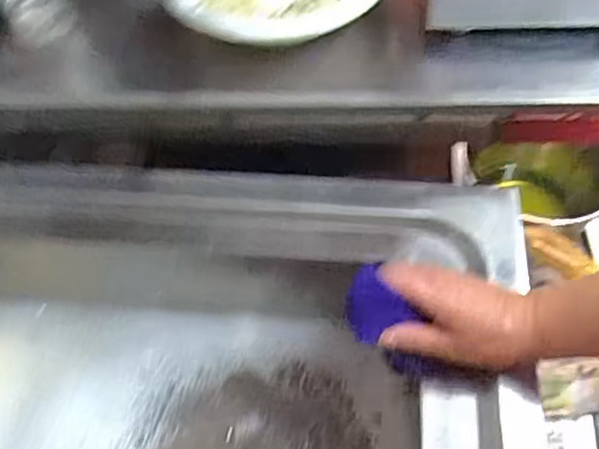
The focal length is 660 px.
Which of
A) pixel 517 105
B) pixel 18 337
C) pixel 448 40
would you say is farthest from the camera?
pixel 18 337

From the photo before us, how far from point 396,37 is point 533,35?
0.139m

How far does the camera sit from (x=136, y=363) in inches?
28.08

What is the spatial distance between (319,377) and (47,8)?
0.491 m

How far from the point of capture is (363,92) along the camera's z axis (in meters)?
0.611

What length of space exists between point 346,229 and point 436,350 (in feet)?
0.498

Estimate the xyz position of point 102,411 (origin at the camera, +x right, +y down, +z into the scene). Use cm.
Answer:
(-20.3, 19.1, 69.4)

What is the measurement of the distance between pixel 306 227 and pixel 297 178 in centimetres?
5.4

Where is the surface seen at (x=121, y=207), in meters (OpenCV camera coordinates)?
(-0.176, -0.017, 0.650)

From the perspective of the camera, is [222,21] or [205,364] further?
[205,364]

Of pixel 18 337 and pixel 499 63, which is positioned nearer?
pixel 499 63

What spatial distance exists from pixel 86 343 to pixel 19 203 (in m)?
0.168

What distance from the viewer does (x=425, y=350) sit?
51.6 cm

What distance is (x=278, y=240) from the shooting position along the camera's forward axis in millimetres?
618

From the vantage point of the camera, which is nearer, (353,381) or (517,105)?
(517,105)

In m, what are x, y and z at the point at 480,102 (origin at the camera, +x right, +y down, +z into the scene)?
(0.166, -0.112, 0.599)

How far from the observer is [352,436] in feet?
2.177

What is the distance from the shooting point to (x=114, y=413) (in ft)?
2.282

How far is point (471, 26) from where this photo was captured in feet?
2.141

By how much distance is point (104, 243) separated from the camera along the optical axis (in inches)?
25.43

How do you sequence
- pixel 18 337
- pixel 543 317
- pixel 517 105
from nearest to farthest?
pixel 543 317 → pixel 517 105 → pixel 18 337

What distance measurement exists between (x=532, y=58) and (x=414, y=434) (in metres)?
0.397

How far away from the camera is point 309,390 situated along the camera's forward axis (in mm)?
694
